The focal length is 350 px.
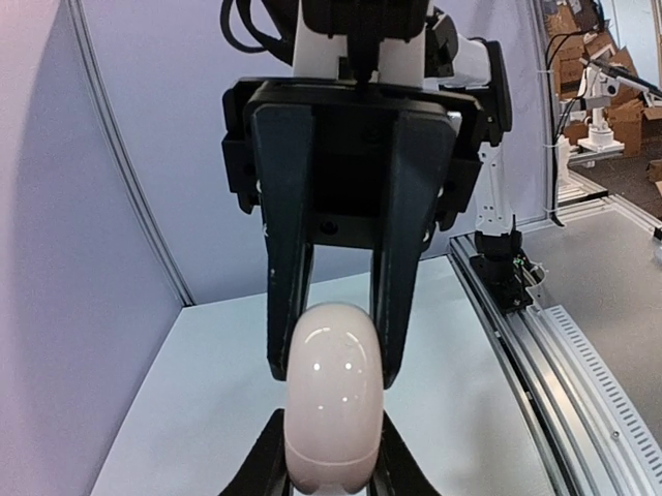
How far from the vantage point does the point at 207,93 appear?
706 millimetres

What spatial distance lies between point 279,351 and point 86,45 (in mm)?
937

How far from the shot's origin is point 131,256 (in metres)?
0.755

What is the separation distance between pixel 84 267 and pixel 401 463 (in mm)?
725

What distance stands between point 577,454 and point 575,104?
0.765 meters

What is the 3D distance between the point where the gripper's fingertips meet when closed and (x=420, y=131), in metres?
0.092

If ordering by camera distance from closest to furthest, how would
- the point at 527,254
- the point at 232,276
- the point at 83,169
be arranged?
the point at 83,169 → the point at 527,254 → the point at 232,276

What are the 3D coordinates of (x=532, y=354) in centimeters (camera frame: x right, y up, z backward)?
(33.0, -18.1, -48.6)

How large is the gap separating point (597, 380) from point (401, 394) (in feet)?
1.020

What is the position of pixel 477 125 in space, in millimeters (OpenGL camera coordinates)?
(56, 45, -120)

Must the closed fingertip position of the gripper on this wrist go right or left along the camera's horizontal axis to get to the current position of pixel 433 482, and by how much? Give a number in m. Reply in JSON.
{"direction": "right", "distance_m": 0.133}

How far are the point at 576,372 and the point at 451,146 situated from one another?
521 mm

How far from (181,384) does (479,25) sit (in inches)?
39.02

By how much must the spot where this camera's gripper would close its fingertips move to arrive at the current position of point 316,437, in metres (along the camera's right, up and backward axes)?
(-0.003, 0.015, 0.032)

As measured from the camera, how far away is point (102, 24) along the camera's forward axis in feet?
2.013

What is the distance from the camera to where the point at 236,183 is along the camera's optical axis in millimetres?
141

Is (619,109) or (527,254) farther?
(619,109)

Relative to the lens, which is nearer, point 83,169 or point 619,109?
point 83,169

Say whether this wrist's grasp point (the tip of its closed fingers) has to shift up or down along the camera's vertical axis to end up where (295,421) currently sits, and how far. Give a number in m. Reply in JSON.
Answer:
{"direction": "up", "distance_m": 0.017}

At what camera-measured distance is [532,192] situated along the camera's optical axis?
31.21 inches

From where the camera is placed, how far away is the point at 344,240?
150mm

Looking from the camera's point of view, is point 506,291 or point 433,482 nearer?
point 433,482

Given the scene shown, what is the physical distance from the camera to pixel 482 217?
56.3 centimetres

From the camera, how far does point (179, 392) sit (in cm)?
61.1

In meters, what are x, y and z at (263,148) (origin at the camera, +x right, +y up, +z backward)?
(-0.020, 0.029, -0.102)

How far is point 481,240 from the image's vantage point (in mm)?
598

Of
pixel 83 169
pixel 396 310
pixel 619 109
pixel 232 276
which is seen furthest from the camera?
pixel 619 109
